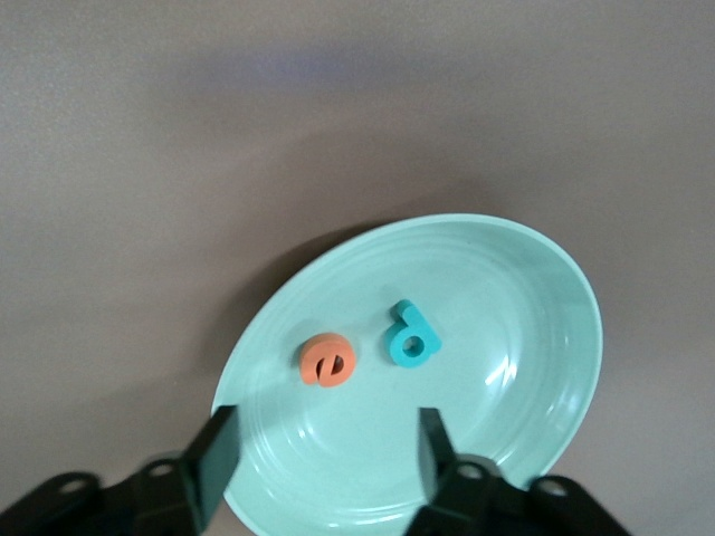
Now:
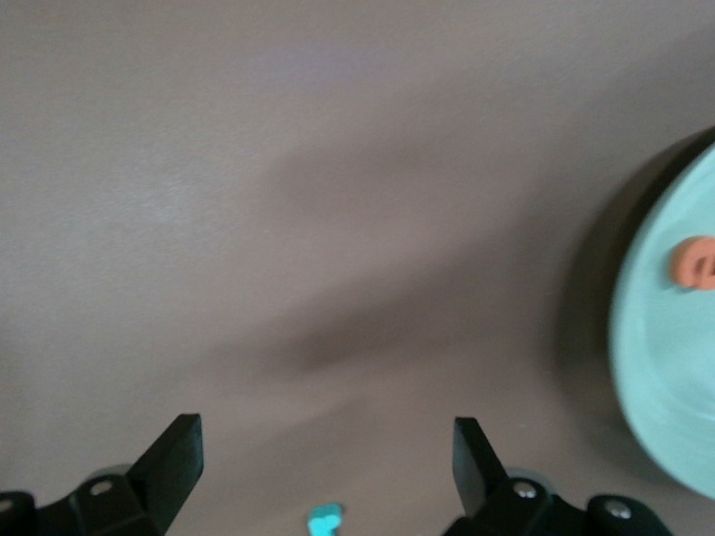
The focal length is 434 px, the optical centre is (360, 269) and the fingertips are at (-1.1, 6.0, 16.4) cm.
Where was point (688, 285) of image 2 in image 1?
[307, 378]
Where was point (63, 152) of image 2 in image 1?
out of view
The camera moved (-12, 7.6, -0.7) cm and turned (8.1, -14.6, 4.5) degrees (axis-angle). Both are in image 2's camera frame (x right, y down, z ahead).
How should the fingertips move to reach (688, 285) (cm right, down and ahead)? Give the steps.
Match in image 1: (307, 378)
Lens distortion: small
Without the rotation = (307, 378) rotated by (-8.1, 14.6, -4.5) degrees = (430, 447)
Disparity in x = 430 - 688 = -258 px
Pixels from centre = 430 - 360 = 70 px
Depth = (focal length * move right - pixels from centre * move ahead) / disparity = (434 * (-12) - 70 * (-0.7)) / (-258) = (-5208 - (-49)) / (-258) = -5159 / (-258) = 20.0 cm
Right of the camera ~ 15.3 cm
Down from the camera ~ 0.7 cm
Offset = (right, down, depth) - fingertips = (15.3, 0.7, 20.0) - (-1.1, 6.0, 16.4) = (16.4, -5.3, 3.6) cm
Would closing now pinch that exact spot? no
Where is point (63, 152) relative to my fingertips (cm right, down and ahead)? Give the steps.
Match in image 1: out of view, so can't triangulate
Depth by eye ~ 18.3 cm
Right of the camera ~ -12.7 cm
Down from the camera ~ -5.0 cm
Offset = (right, down, depth) - fingertips = (-12.7, -5.0, 18.3) - (-1.1, 6.0, 16.4) = (-11.6, -11.0, 1.9) cm
Would closing now pinch that exact spot? no
